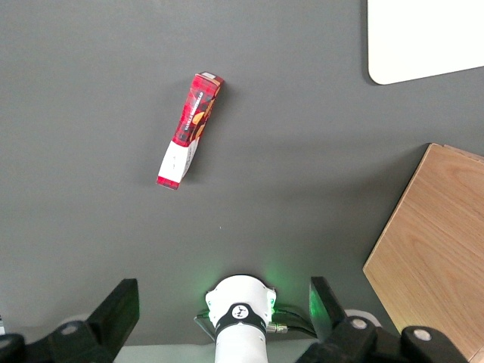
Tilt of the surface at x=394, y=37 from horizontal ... 1°
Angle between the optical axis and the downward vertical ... 25°
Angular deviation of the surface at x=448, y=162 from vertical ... 4°
